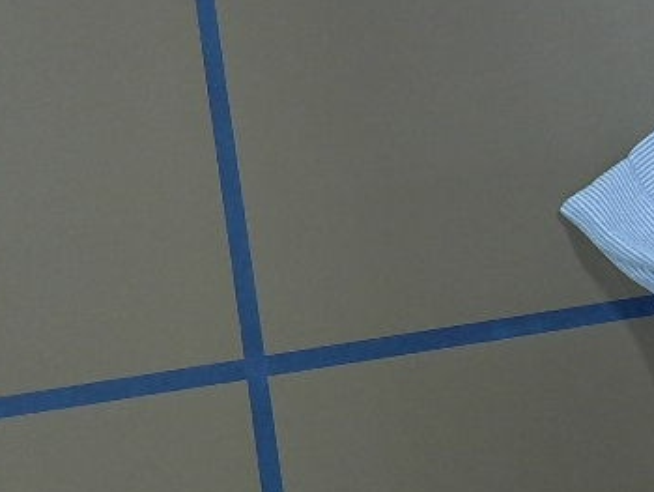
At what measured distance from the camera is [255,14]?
450 mm

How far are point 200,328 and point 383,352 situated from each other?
88 mm

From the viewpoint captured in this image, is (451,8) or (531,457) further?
(451,8)

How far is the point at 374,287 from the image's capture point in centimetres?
42.1

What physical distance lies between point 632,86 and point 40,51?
0.303 metres

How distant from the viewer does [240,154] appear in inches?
17.13

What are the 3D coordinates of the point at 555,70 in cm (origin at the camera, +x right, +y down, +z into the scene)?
(11.7, -9.0, 44.3)

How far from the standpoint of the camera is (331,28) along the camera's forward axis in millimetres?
448

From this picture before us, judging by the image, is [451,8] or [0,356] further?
[451,8]

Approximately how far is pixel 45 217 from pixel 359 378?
0.173 meters

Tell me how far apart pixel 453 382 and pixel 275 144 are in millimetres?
146

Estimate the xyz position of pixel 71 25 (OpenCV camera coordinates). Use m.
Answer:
(-0.132, -0.114, 0.449)

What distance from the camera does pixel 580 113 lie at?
43.9 cm

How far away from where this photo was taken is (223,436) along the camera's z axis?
407 mm

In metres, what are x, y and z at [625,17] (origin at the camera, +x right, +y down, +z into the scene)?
(0.155, -0.118, 0.449)

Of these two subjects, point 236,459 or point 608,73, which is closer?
point 236,459

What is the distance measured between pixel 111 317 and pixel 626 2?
12.10 inches

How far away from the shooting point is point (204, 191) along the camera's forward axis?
0.431 m

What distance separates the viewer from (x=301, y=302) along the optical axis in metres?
0.420

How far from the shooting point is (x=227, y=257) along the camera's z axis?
0.424 metres

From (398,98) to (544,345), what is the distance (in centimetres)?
14.2
